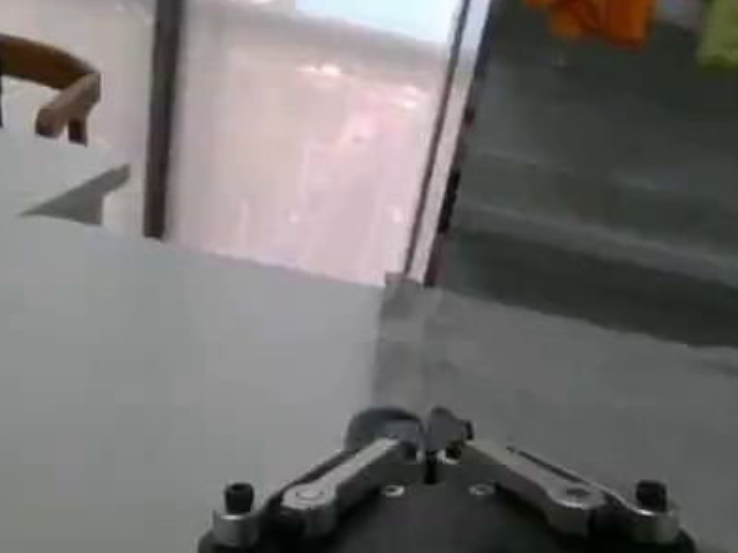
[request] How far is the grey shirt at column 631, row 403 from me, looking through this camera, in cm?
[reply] 38.6cm
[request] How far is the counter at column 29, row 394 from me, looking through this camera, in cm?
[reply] 29.0cm
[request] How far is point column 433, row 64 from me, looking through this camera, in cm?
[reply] 146.6cm
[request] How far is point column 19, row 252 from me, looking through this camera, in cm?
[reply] 41.7cm
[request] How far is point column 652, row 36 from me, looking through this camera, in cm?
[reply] 90.4cm
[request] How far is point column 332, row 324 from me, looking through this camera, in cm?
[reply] 40.7cm
